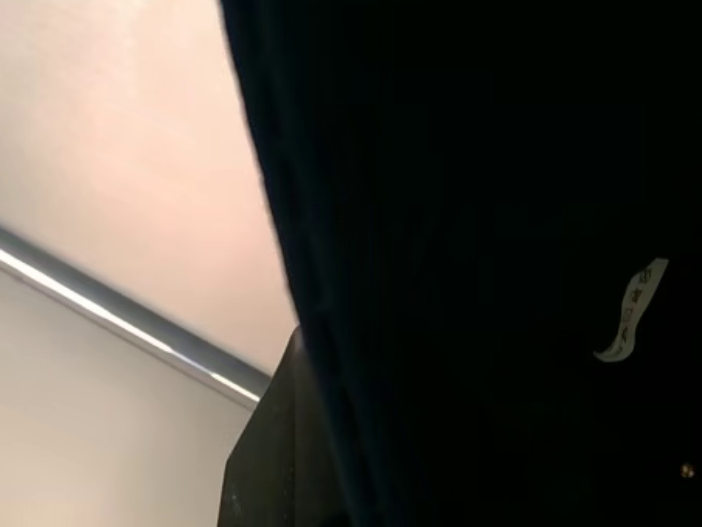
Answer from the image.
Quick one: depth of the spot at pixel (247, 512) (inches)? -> 2.7 inches
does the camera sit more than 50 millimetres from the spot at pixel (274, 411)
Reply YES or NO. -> YES
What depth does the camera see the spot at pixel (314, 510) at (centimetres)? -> 6.2 centimetres
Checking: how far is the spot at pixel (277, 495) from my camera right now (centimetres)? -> 6.7 centimetres
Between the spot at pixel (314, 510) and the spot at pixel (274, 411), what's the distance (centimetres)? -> 1.6 centimetres
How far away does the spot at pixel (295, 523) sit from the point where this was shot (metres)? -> 0.062 metres
